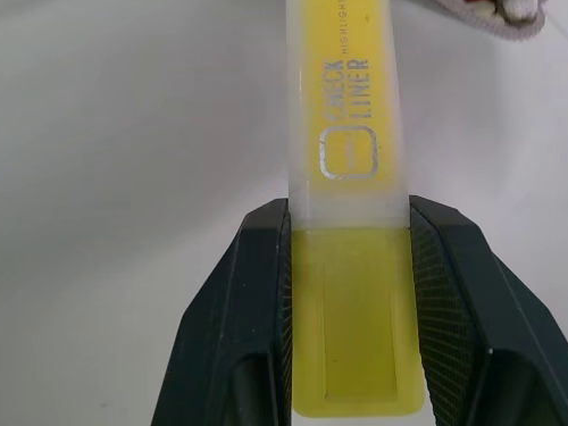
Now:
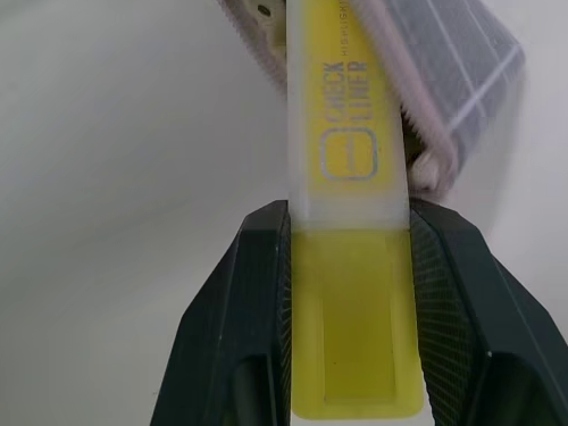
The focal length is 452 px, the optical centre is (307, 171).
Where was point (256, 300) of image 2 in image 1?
on the gripper
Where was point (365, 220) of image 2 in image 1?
moved
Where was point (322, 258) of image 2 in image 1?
moved
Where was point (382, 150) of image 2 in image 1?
moved
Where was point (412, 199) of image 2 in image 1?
on the gripper
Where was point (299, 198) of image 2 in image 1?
moved
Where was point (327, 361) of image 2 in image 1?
moved
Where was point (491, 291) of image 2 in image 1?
on the gripper
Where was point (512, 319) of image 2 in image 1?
on the gripper
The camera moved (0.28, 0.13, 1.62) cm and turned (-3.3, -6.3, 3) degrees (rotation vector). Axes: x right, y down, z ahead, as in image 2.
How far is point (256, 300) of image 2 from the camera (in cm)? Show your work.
Same point in image 1: it moves with the camera, so can't triangulate
Depth ≈ 6.4 cm
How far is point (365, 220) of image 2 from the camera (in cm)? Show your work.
Same point in image 1: it moved, so can't triangulate
Depth ≈ 8.5 cm
